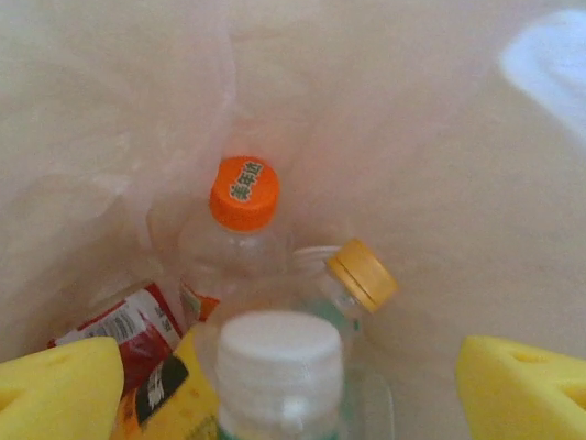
Q: If this photo were flipped top-to-bottom, would the orange-capped bottle @ 244,193 appear to the left or right of the yellow-capped bottle @ 363,274?
A: Left.
Q: A gripper sweeps horizontally across the image from the left edge to the right edge. Which does it pass first, the orange-capped bottle @ 244,193 or the yellow-capped bottle @ 363,274?
A: The orange-capped bottle.
Q: If a horizontal line swept up the image from its bottom edge, which would it touch first, the orange-capped bottle @ 244,193 or the yellow-capped bottle @ 363,274?
A: The yellow-capped bottle.
Q: Does the yellow-capped bottle @ 363,274 miss out on being the more distant of it and the white-capped bottle @ 277,354 from the lens?
A: No.
